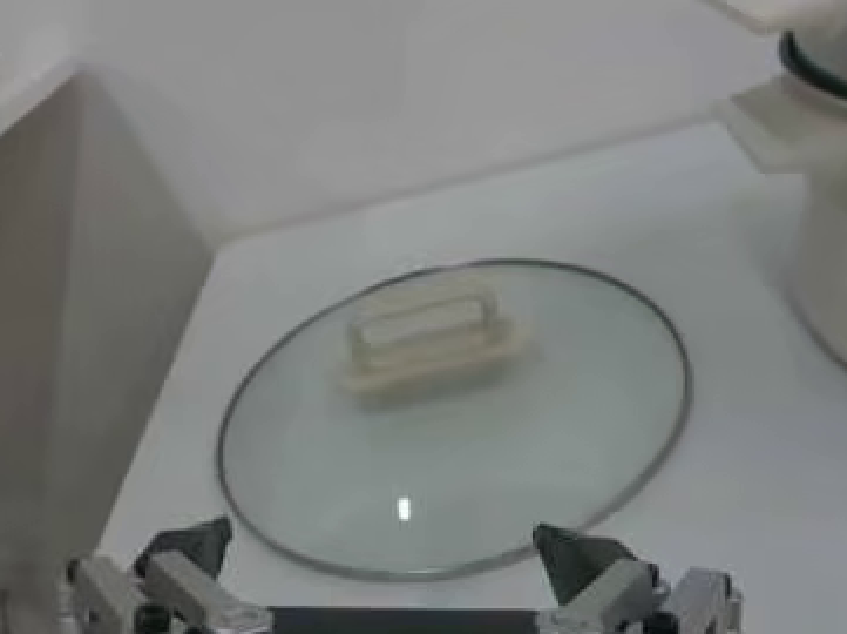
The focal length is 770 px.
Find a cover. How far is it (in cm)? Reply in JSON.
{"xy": [388, 548], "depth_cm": 37.0}
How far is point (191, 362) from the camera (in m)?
0.578
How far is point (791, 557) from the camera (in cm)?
31.2
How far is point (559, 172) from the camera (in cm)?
65.5
